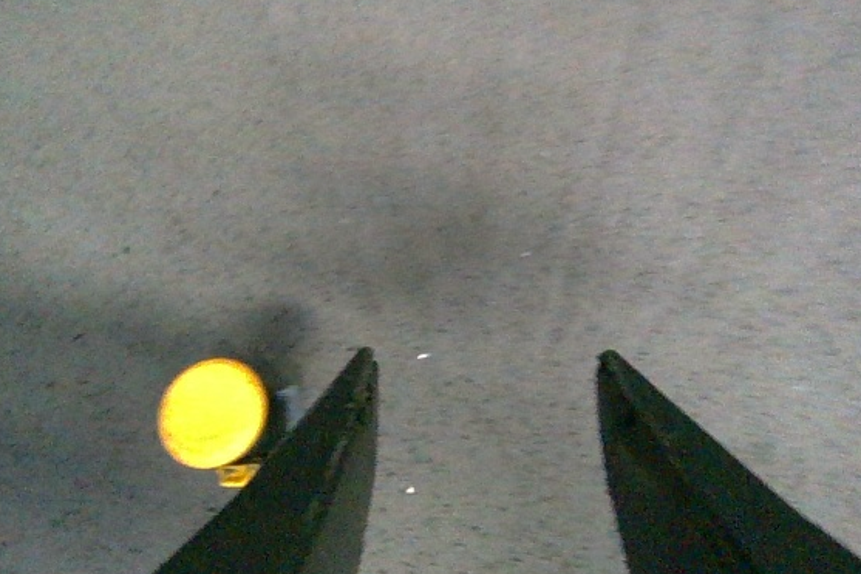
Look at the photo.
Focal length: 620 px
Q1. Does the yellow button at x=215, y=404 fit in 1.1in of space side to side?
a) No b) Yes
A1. a

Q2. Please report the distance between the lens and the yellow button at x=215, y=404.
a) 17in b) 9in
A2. b

